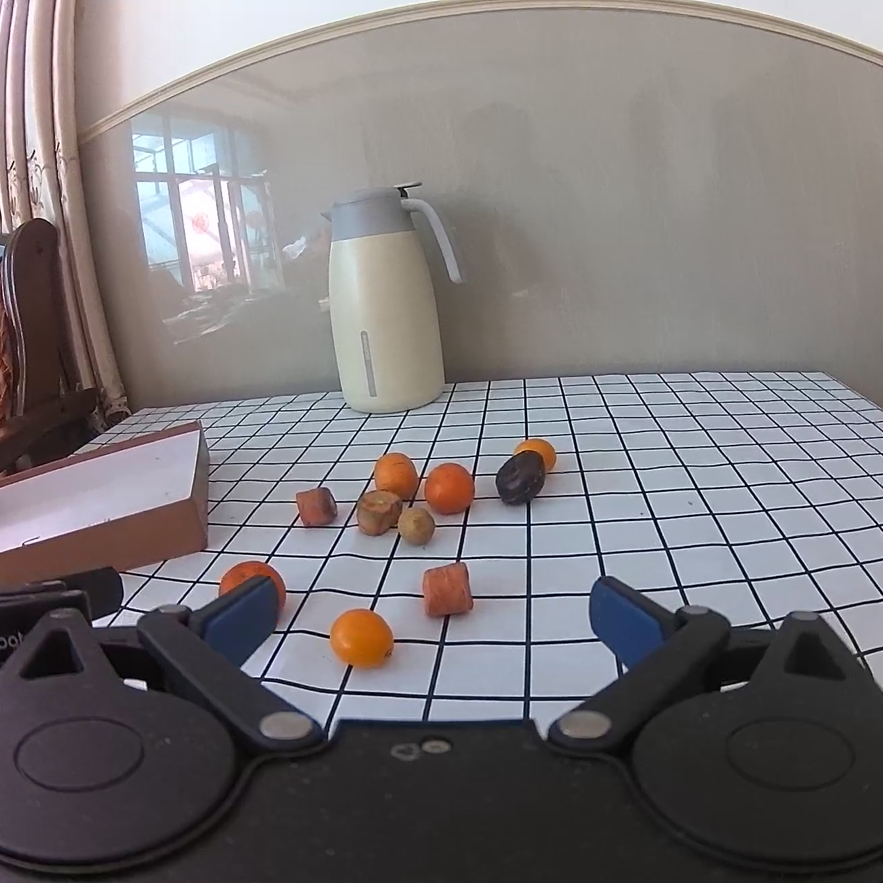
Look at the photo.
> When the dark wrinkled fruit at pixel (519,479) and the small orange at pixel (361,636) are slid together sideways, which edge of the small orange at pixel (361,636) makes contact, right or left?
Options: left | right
right
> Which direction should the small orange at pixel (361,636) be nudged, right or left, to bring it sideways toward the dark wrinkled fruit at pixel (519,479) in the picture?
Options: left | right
right
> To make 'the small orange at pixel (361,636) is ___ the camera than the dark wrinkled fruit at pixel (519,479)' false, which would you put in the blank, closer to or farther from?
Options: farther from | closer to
farther from
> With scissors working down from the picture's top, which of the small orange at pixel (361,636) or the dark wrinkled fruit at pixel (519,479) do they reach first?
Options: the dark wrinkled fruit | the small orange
the dark wrinkled fruit
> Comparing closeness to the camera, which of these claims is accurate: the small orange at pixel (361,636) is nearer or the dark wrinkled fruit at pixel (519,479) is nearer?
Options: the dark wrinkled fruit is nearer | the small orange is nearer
the small orange is nearer
